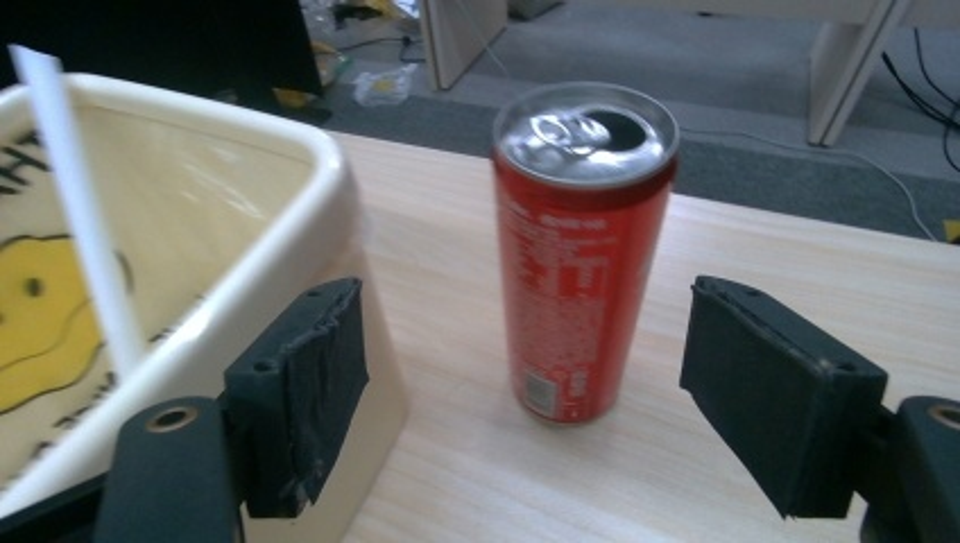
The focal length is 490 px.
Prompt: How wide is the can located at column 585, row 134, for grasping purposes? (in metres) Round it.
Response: approximately 0.05 m

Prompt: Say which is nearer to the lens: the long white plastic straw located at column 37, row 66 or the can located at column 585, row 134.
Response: the can

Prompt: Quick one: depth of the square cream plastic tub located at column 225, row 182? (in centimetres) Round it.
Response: approximately 20 cm

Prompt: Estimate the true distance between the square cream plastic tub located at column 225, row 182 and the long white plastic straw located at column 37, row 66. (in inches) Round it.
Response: approximately 3 in

